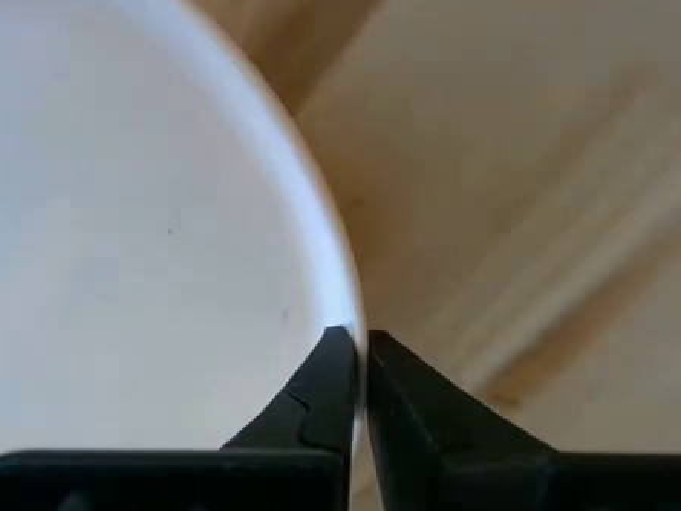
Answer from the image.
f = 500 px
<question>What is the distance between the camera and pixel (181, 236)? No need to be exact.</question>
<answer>12 cm, roughly.</answer>
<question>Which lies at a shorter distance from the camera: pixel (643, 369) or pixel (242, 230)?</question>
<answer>Pixel (242, 230) is the nearer one.</answer>
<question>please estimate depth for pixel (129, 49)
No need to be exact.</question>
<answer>Roughly 10 cm.</answer>
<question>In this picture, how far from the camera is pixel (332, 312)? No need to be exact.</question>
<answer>About 12 cm from the camera.</answer>
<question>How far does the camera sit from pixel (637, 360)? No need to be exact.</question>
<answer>Estimated at 15 cm.</answer>
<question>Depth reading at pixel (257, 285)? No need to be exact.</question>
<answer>12 cm, roughly.</answer>
